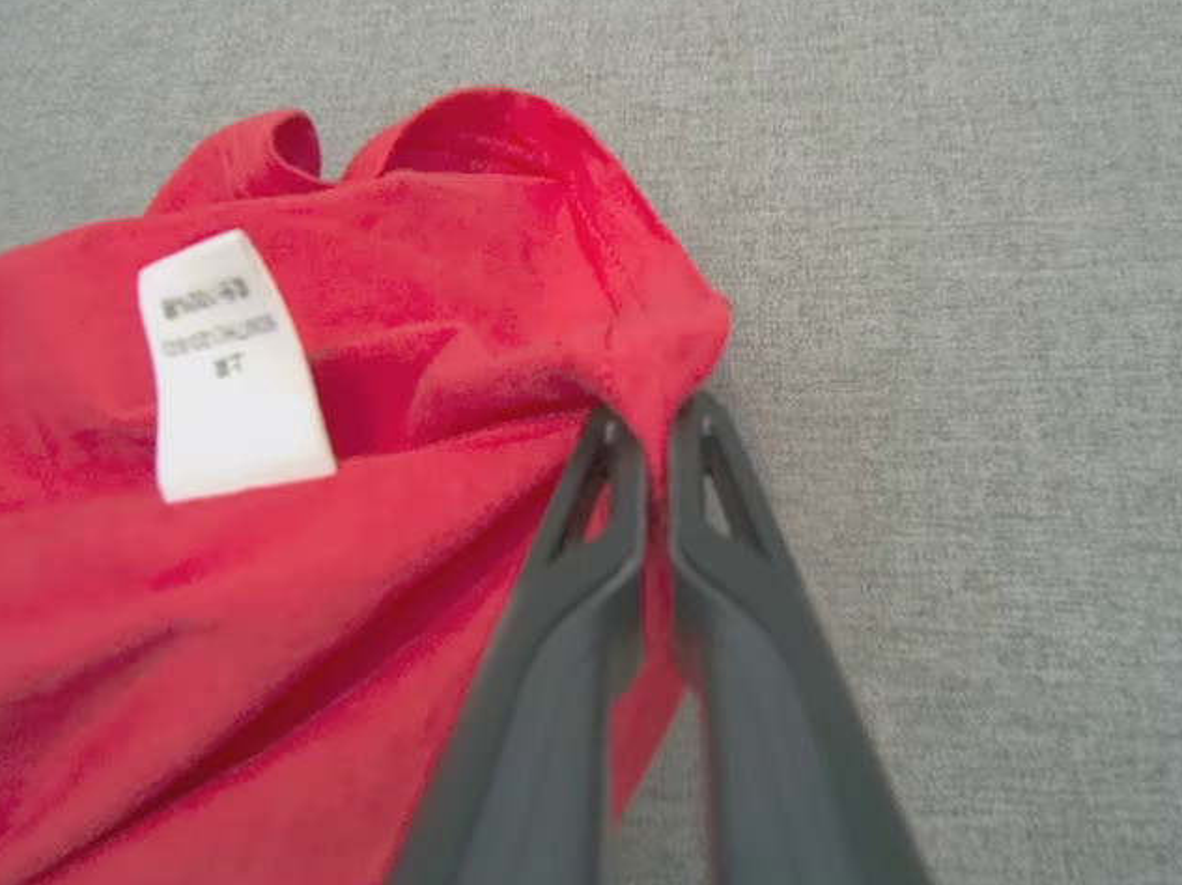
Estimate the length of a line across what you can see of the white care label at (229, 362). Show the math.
True size: about 2.4 cm
Opposite edges: (155, 376), (302, 349)
Size in the image = sqrt((302 - 155)^2 + (376 - 349)^2) = 149 px
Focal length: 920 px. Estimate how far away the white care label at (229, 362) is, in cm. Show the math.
Distance = focal length * true size / size in the image = 920 * 2.4 / 149 = 14.8 cm
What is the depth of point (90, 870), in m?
0.135
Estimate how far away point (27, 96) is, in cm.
25.7
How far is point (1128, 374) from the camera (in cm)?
17.2
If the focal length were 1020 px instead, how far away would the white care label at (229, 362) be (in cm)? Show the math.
Distance = focal length * true size / size in the image = 1020 * 2.4 / 149 = 16.4 cm
